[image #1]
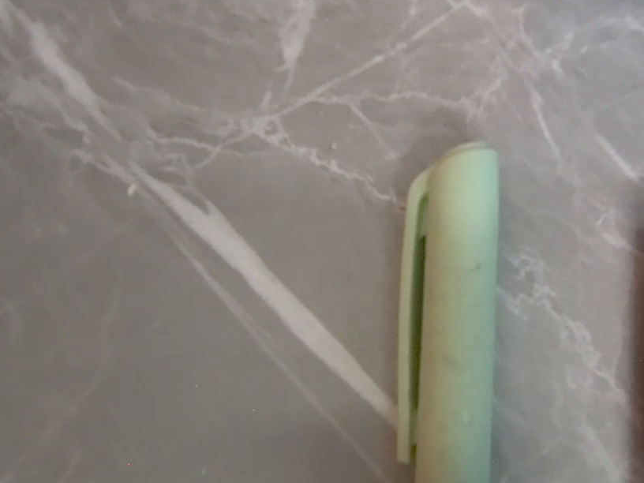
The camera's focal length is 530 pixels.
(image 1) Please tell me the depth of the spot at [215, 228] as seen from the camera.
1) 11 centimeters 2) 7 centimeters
1
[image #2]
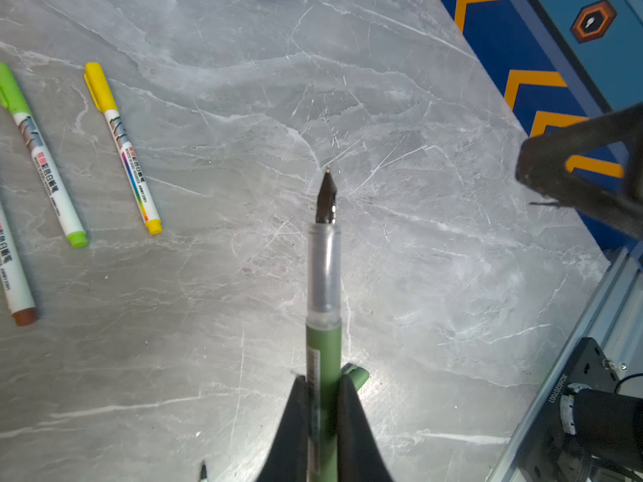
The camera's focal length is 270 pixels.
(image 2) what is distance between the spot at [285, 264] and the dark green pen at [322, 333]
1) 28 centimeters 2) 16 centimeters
2
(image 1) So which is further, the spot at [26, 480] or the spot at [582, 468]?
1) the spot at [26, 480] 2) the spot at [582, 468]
1
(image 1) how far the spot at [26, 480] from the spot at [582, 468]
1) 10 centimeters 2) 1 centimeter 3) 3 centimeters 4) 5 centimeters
1
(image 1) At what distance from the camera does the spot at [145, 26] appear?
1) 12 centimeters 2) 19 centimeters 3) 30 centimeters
1
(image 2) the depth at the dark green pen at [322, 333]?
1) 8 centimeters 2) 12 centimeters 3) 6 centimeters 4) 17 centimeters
1
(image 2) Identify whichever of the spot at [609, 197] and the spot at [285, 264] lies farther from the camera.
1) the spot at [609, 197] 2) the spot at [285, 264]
2
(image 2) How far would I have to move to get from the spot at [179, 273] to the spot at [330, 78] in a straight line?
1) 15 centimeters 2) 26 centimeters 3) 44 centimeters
2
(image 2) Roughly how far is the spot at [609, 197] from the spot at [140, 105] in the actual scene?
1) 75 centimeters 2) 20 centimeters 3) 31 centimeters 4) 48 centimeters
3
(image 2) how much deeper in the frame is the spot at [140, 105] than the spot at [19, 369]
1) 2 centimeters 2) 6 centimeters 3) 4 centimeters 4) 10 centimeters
2
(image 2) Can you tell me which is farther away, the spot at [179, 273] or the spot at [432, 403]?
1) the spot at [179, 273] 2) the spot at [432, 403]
2
